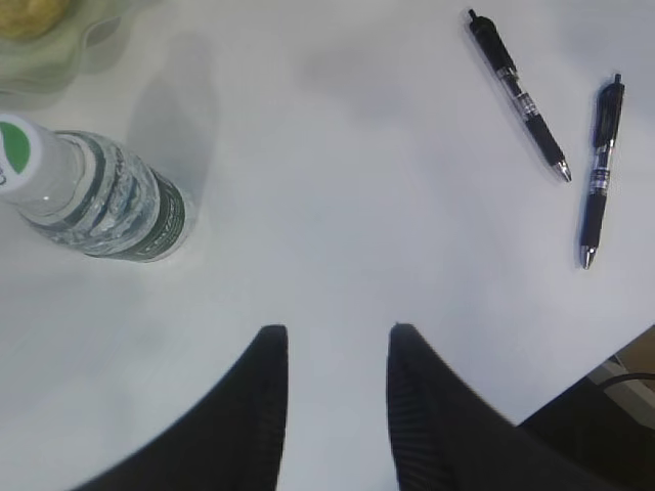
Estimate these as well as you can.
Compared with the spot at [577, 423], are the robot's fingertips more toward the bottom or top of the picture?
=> Top.
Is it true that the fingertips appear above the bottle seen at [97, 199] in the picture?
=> No.
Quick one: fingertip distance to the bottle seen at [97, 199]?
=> 0.167 meters.
